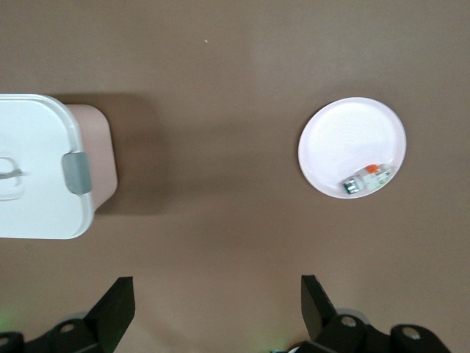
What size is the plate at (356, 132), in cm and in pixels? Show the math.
Real size ≈ 18.5 cm
Edge pixels: (299, 147), (405, 147)
Size in pixels = 405 - 299 = 106 px
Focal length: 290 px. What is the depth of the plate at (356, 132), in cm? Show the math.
Depth = focal length × real size / size in pixels = 290 × 18.5 / 106 = 50.6 cm
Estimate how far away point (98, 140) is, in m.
0.514
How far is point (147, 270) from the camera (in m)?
0.658
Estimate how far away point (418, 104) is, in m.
0.486
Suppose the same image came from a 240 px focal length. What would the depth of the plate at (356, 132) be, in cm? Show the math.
Depth = focal length × real size / size in pixels = 240 × 18.5 / 106 = 41.9 cm
